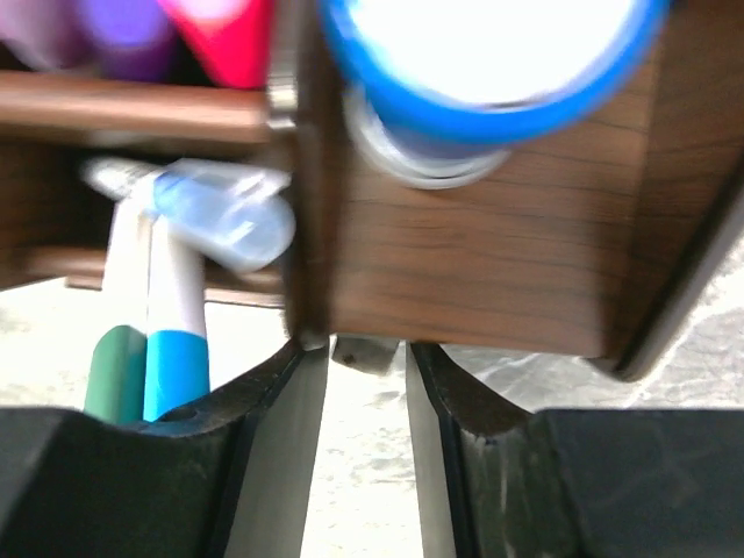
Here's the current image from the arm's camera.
the organiser @ (488, 267) lateral position vs fingertips: 3.0 cm right
